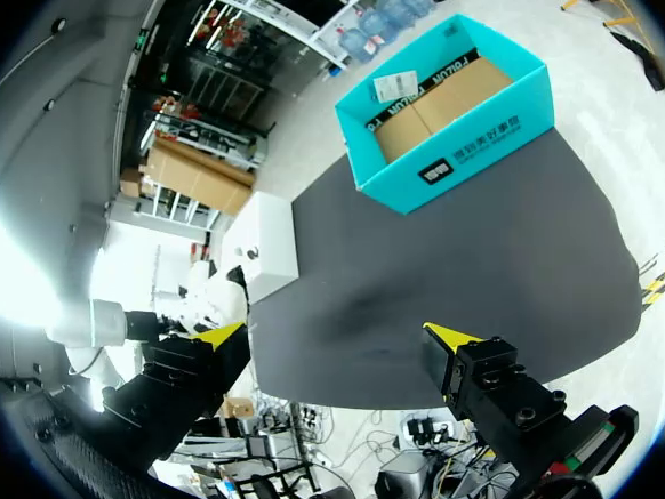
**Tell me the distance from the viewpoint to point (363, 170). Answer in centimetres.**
46 centimetres from the camera.

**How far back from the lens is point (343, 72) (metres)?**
Around 2.30 metres.

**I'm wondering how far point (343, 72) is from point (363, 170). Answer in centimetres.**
Best guess: 267 centimetres.

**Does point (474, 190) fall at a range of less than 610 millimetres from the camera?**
yep

